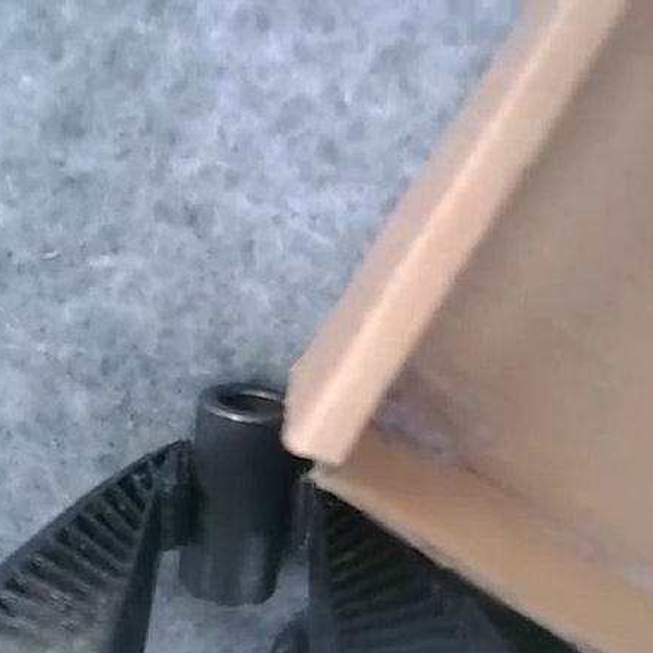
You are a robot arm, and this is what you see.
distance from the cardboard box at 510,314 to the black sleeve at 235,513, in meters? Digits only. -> 0.067
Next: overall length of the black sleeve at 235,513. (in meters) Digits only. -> 0.043
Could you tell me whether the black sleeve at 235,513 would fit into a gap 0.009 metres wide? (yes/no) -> No.
